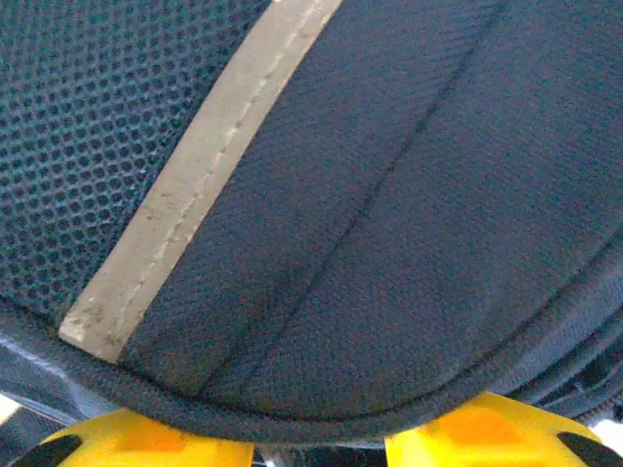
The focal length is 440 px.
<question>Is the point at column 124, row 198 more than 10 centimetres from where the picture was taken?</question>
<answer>nope</answer>
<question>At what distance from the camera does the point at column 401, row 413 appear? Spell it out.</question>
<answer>seven centimetres</answer>
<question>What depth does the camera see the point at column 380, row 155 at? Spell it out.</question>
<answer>seven centimetres</answer>
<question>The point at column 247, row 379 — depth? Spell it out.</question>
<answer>seven centimetres</answer>
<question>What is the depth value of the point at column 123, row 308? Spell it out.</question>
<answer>seven centimetres</answer>
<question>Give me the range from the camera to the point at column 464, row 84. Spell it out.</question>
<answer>seven centimetres</answer>
